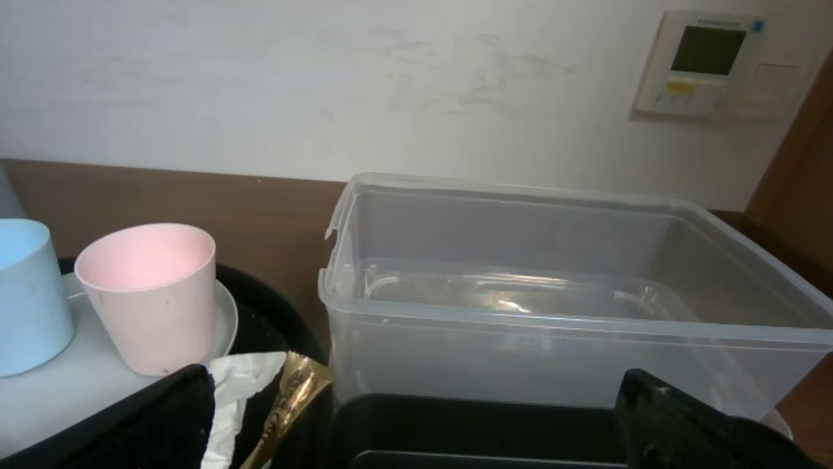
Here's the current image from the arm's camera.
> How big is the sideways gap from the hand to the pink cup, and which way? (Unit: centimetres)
18.7 centimetres to the left or so.
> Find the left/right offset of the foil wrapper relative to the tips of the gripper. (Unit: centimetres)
Something like 6.3 centimetres to the left.
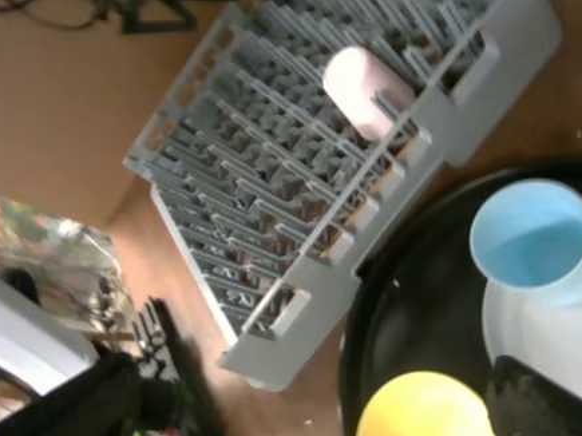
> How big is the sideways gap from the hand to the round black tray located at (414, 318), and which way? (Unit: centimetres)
9.7 centimetres to the right or so.
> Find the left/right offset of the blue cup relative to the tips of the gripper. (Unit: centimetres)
Something like 17.2 centimetres to the right.
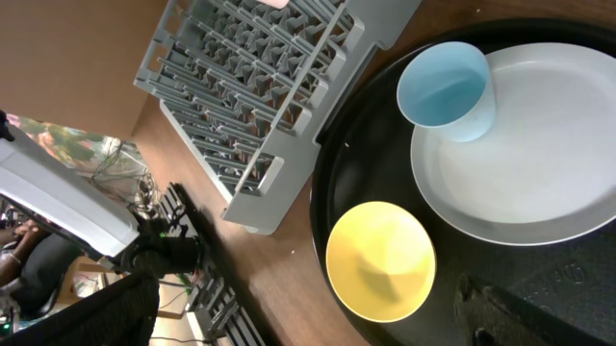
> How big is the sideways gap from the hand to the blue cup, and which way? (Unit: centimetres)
14.1 centimetres to the right or so.
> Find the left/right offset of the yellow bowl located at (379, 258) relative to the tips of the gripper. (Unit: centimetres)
Something like 8.5 centimetres to the right.
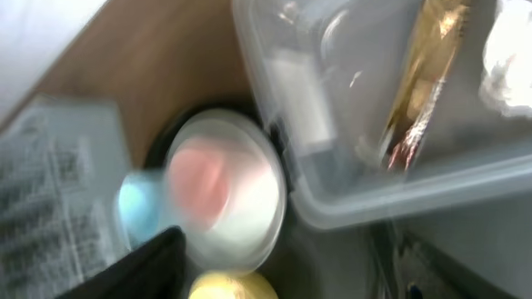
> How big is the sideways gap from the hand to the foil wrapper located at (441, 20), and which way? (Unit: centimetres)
11.6 centimetres to the right or so.
